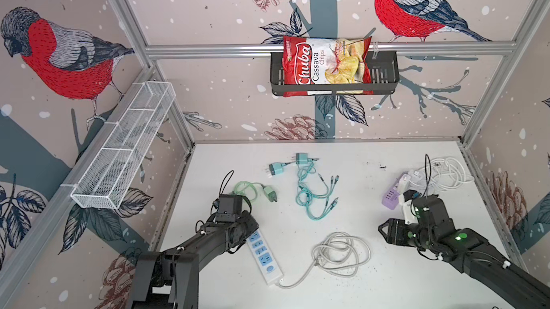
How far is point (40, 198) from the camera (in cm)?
60.9
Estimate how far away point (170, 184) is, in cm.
116.2
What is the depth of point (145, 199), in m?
0.983
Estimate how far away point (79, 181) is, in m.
0.656
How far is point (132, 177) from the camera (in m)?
0.731
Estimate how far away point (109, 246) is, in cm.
80.7
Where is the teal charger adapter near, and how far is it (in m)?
(275, 169), 1.117 m
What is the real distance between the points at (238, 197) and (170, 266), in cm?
29.8
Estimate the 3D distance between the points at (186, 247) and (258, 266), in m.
0.386
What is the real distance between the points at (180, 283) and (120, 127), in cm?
54.9
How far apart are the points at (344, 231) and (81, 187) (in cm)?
71.8
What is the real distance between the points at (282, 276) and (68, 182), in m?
0.582
